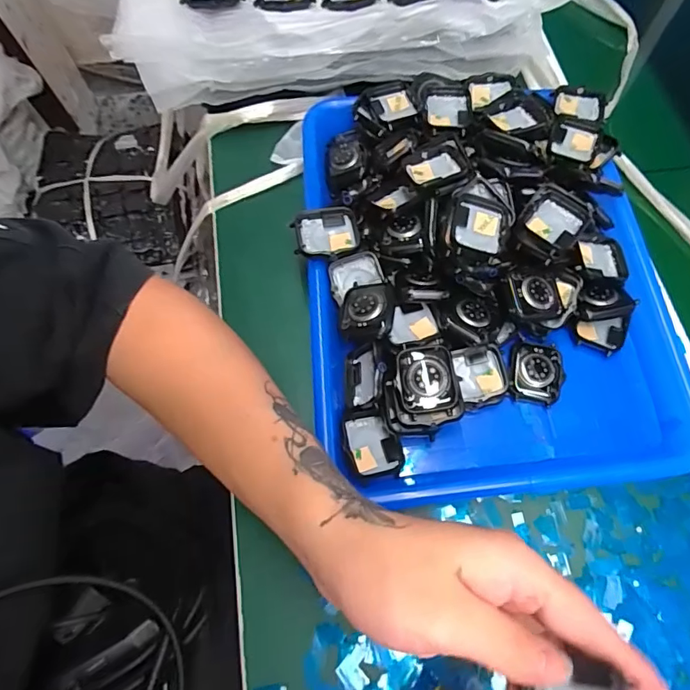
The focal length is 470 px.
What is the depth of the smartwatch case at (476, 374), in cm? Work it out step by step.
Edges: (472, 346), (488, 404)
Physical size ≈ 4.1 cm
Size in the image = √((488 - 472)² + (404 - 346)²) = 60 px
Depth = focal length · physical size / size in the image = 470 · 4.1 / 60 = 32.1 cm
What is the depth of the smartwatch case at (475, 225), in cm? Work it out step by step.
Edges: (478, 195), (478, 256)
Physical size ≈ 4.2 cm
Size in the image = 256 - 195 = 61 px
Depth = focal length · physical size / size in the image = 470 · 4.2 / 61 = 32.4 cm
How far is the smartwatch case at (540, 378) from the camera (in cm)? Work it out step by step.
Edges: (536, 344), (536, 403)
Physical size ≈ 4.1 cm
Size in the image = 403 - 344 = 59 px
Depth = focal length · physical size / size in the image = 470 · 4.1 / 59 = 32.7 cm
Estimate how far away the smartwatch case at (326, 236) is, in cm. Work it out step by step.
Edges: (295, 234), (359, 234)
Physical size ≈ 4.6 cm
Size in the image = 359 - 295 = 64 px
Depth = focal length · physical size / size in the image = 470 · 4.6 / 64 = 33.8 cm
